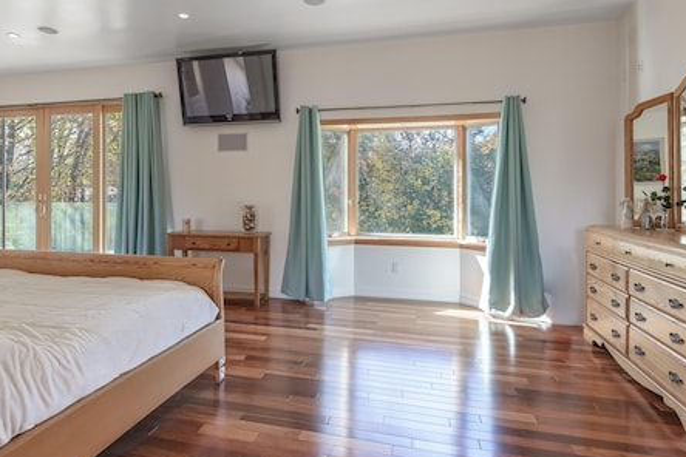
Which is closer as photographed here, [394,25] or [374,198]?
[394,25]

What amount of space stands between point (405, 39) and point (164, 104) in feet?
8.84

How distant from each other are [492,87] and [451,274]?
1898 mm

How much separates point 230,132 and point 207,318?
270 centimetres

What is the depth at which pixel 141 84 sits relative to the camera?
15.6 ft

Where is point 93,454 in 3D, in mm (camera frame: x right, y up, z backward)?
(-952, -857, -1661)

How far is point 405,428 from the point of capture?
2.34 metres

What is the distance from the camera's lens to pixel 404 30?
410 centimetres

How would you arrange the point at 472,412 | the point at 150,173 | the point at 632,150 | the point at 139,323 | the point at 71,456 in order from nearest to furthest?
the point at 71,456 < the point at 139,323 < the point at 472,412 < the point at 632,150 < the point at 150,173

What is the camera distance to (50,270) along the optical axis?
2838mm

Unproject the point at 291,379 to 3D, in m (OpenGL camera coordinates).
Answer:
(-0.33, -0.92, -2.82)

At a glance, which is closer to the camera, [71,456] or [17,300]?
[71,456]

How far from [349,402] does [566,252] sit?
8.91 ft

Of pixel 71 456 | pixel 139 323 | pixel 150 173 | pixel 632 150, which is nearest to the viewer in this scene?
pixel 71 456

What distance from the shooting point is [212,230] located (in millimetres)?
4732

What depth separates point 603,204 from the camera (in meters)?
4.24

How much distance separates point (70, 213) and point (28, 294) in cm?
331

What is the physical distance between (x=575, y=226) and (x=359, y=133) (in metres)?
2.26

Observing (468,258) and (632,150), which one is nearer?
(632,150)

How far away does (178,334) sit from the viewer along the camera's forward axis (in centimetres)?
227

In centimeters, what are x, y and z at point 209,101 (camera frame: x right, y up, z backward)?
(-144, 137, -455)

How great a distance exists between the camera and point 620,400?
2790mm

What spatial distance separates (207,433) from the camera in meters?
2.16
